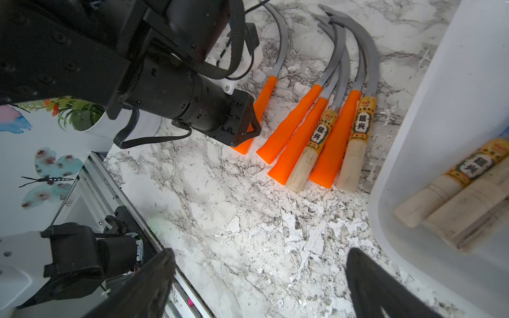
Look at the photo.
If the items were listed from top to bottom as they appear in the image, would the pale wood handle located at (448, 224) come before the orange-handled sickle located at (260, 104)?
no
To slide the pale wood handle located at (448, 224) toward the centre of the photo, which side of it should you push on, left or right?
right
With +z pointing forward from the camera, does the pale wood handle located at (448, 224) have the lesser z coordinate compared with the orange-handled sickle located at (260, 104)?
yes
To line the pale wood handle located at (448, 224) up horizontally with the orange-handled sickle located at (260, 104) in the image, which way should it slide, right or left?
left
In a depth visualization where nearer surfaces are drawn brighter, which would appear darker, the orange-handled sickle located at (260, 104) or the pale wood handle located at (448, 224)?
the orange-handled sickle
